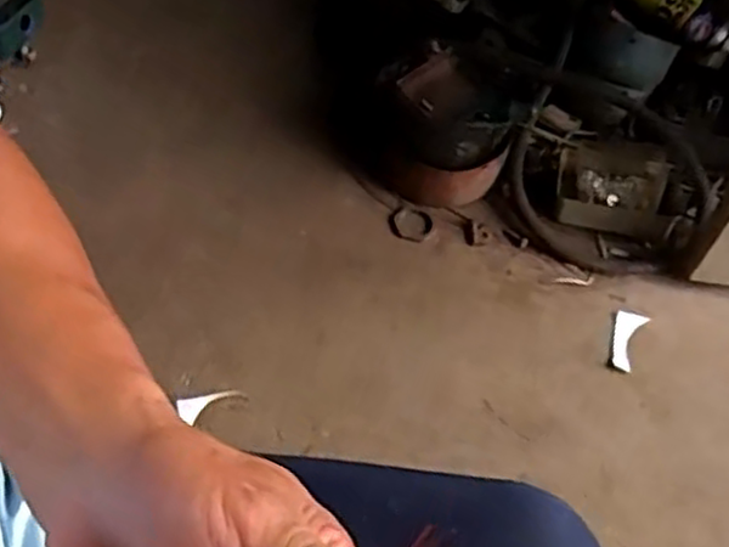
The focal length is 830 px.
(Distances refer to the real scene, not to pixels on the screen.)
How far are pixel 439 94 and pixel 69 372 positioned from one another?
0.881 metres

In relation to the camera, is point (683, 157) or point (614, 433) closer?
point (614, 433)

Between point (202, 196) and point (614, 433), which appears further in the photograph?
point (202, 196)

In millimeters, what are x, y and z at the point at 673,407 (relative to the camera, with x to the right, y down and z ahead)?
(378, 164, 1029)

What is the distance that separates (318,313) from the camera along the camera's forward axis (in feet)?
3.472

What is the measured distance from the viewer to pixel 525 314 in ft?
3.582

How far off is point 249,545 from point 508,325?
0.858m

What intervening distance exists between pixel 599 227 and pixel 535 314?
18.2cm

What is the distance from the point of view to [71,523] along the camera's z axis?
0.288 meters

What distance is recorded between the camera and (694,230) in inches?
44.48

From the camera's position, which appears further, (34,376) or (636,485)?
(636,485)

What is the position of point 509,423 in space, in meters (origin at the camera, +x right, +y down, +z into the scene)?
(0.171, 0.177, 0.988)

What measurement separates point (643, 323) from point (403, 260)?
12.72 inches

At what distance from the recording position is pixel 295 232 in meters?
1.129

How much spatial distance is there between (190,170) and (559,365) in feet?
1.990

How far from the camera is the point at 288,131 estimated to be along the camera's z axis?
4.185ft

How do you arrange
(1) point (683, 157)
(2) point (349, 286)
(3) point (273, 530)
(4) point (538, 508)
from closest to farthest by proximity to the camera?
(3) point (273, 530) → (4) point (538, 508) → (2) point (349, 286) → (1) point (683, 157)

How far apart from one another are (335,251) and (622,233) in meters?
0.403

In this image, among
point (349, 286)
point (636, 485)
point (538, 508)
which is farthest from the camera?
point (349, 286)

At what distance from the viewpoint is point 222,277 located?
1090 mm

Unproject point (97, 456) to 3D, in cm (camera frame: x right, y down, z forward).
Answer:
(-9.2, 6.3, 28.7)

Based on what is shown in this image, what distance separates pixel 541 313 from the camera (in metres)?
1.095

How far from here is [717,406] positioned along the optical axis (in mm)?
1034
